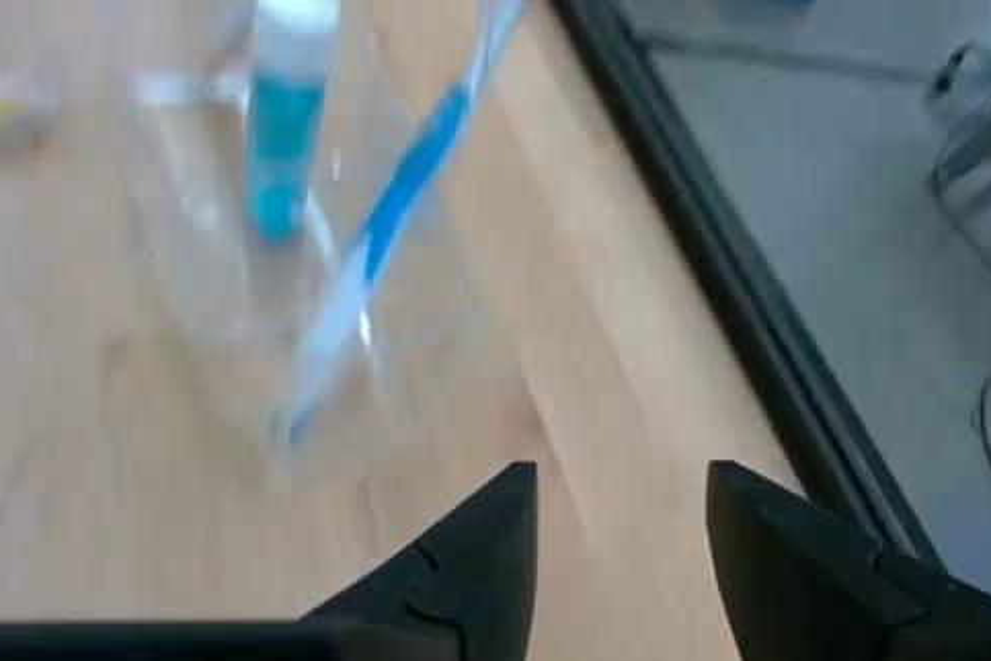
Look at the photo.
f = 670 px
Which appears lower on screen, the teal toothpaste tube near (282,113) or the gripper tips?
the gripper tips
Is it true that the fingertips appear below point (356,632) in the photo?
no
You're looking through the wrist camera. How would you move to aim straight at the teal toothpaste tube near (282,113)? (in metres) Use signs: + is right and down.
-0.094, -0.060
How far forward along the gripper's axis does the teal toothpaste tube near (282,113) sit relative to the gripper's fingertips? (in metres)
0.118
